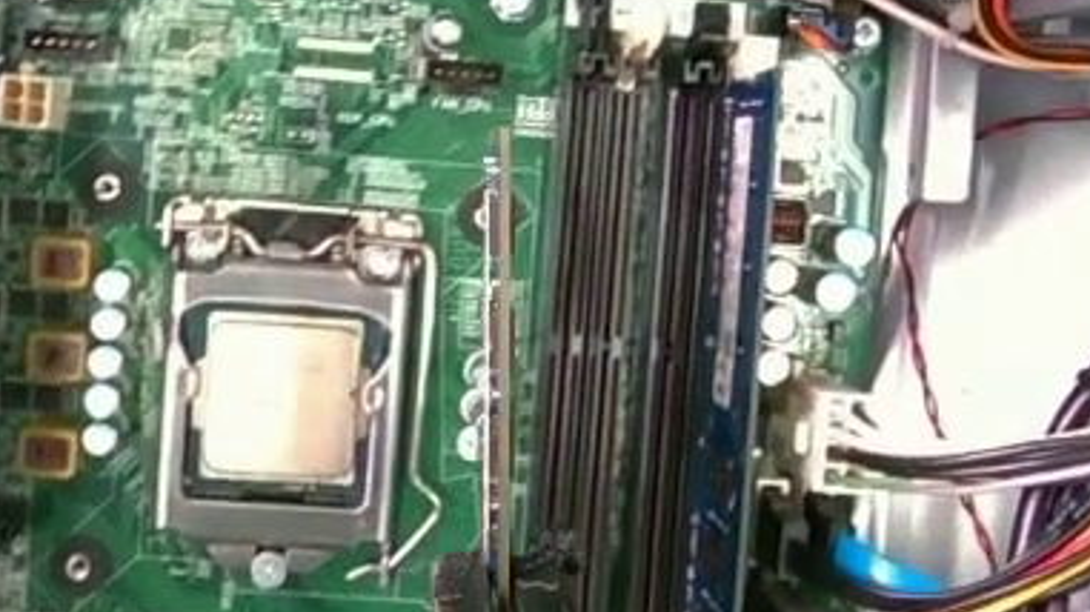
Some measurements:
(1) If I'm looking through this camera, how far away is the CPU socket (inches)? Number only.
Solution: 8.7
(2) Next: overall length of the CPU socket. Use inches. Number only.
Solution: 2.8
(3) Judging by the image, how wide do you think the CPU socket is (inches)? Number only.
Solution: 1.8
